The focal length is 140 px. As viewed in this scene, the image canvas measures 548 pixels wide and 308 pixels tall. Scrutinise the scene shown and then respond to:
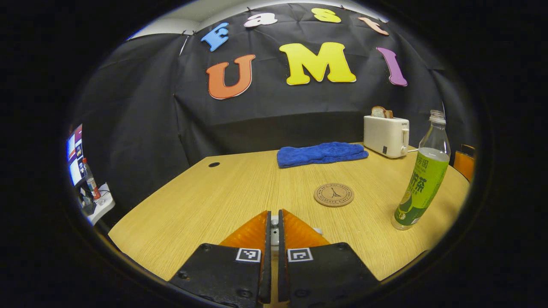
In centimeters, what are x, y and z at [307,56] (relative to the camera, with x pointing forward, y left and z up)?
(49.1, -16.7, 56.5)

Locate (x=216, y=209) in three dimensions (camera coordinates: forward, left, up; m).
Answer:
(0.254, 0.124, -0.132)

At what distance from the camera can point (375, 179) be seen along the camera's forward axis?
0.269 meters

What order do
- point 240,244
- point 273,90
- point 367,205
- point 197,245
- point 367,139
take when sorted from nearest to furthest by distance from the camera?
point 240,244 → point 197,245 → point 367,205 → point 367,139 → point 273,90

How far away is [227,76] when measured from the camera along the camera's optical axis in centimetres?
61.7

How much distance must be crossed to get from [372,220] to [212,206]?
32.1 centimetres

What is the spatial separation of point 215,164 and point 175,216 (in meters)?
0.379

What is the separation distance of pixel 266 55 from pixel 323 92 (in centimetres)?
39.1

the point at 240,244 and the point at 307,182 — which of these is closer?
the point at 240,244

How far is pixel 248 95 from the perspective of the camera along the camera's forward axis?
0.619 metres

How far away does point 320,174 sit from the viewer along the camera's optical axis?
0.362 metres

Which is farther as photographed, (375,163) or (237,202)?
(375,163)

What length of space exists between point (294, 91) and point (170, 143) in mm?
770

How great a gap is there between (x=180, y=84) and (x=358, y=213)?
1.097 m

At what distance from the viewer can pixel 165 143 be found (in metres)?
0.611

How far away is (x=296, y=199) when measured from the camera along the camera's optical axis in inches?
10.52

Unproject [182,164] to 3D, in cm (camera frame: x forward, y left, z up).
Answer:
(70.9, 57.6, -6.3)

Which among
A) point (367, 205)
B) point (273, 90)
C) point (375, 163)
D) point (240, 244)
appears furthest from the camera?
point (273, 90)

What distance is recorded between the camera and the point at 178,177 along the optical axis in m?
0.444

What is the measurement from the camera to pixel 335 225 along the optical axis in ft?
0.570

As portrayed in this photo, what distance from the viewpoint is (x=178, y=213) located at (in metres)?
0.230

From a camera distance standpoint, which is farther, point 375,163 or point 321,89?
point 321,89

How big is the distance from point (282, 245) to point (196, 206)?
10.62 inches
